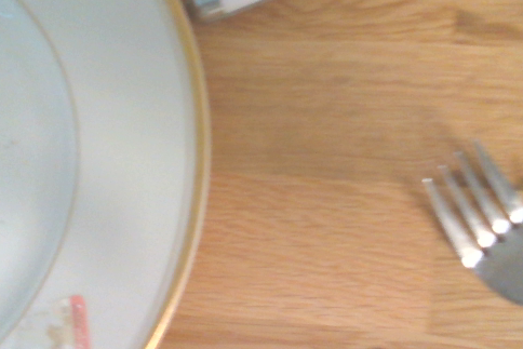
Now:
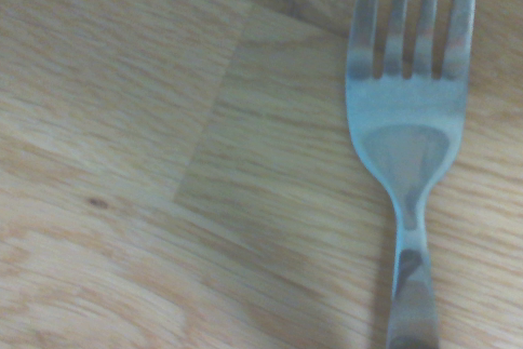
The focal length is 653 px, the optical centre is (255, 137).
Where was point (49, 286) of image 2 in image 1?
out of view
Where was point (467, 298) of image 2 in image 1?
out of view
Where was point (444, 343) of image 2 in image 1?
out of view
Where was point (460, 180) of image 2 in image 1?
out of view
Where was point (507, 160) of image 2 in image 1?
out of view
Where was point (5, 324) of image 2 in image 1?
out of view
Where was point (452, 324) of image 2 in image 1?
out of view
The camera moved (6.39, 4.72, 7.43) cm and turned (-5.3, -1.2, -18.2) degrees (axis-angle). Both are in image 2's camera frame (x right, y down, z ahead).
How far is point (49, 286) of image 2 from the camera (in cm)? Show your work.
Same point in image 1: out of view, so can't triangulate
Estimated depth ≈ 14.7 cm
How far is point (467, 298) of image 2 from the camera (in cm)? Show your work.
Same point in image 1: out of view, so can't triangulate
Estimated depth ≈ 14.5 cm
